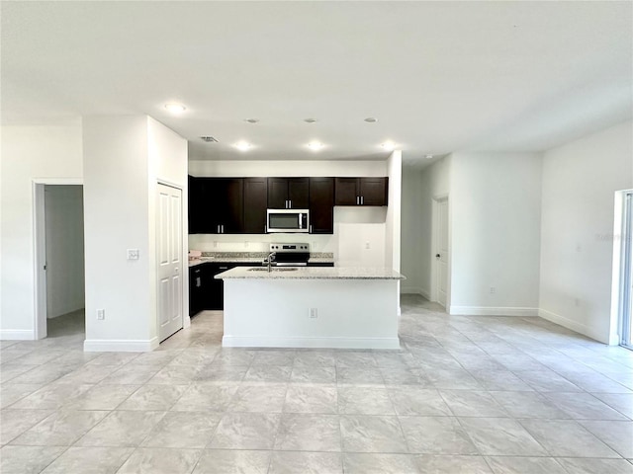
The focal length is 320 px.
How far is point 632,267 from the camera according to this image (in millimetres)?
3912

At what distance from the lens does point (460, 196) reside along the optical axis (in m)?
5.38

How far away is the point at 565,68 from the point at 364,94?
1558 mm

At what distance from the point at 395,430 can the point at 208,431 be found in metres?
1.32

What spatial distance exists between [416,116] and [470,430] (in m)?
3.01

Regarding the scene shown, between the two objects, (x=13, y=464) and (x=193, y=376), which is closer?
(x=13, y=464)

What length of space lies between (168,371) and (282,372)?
44.9 inches

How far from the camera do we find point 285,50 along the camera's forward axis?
224cm

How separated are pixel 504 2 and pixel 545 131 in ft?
9.94

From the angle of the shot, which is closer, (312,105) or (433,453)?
(433,453)

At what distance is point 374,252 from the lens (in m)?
6.12

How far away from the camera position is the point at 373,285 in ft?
12.6

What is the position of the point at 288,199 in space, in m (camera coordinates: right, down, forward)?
(-0.51, -0.67, 5.80)

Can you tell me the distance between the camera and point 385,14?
6.12ft

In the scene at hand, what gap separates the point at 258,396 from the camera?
2709 millimetres

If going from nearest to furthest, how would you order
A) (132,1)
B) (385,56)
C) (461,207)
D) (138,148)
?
(132,1) < (385,56) < (138,148) < (461,207)

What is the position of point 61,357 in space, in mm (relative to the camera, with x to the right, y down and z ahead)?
(-2833, 1348, 3543)

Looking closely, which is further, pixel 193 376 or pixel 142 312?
pixel 142 312

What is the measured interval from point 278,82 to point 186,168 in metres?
2.46

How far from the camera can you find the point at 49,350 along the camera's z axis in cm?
377

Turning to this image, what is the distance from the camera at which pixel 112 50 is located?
2.26 metres

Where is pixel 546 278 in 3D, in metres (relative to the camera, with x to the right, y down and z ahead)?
(3.72, 0.68, 5.15)

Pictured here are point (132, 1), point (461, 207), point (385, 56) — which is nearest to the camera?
point (132, 1)
